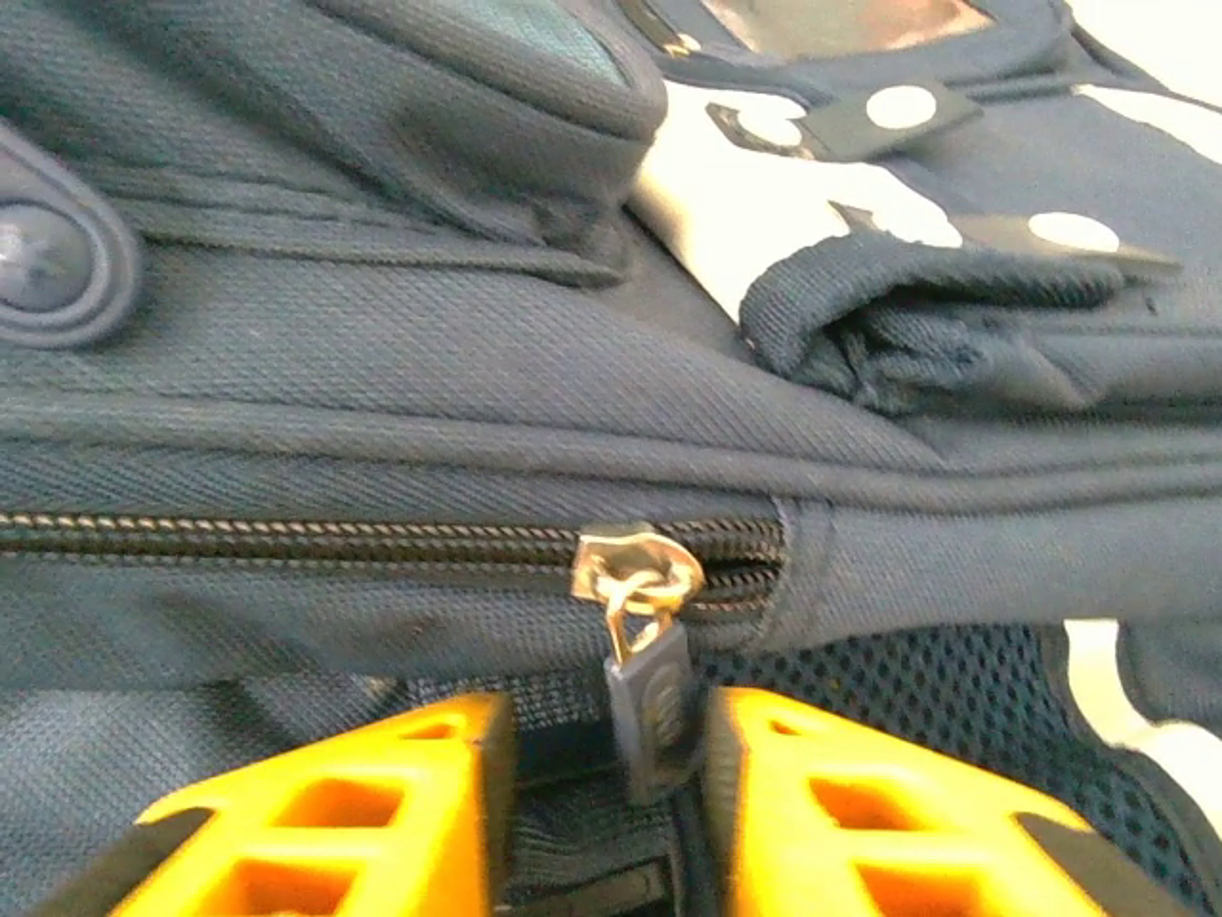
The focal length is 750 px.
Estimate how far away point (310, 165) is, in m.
0.082
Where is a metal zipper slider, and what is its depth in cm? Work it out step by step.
Pixel: (634, 572)
Endpoints: (637, 526), (637, 803)
Apparent size = 803 − 526 = 277 px
Real size ≈ 3.6 cm
Distance from the camera = focal length × real size ÷ apparent size = 750 × 3.6 ÷ 277 = 9.7 cm
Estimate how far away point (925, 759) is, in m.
0.072
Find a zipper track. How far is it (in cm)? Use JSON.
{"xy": [739, 553], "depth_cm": 9.7}
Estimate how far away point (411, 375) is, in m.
0.084
